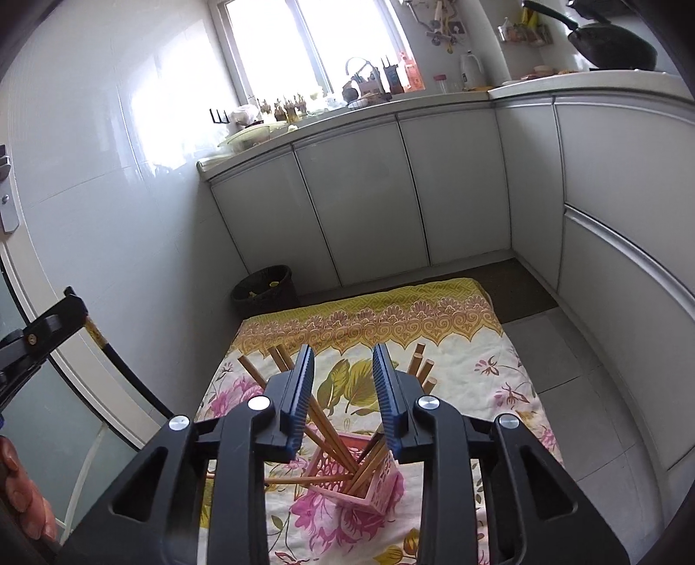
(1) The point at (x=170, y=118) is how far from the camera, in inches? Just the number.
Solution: 29.1
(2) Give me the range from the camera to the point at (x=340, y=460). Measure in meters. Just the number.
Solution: 0.256
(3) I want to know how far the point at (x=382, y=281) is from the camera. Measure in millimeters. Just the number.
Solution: 1190
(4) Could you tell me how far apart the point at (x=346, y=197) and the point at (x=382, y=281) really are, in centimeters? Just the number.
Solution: 40.8
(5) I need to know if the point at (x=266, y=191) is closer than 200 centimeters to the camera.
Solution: yes
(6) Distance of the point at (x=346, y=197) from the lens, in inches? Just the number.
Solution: 39.3
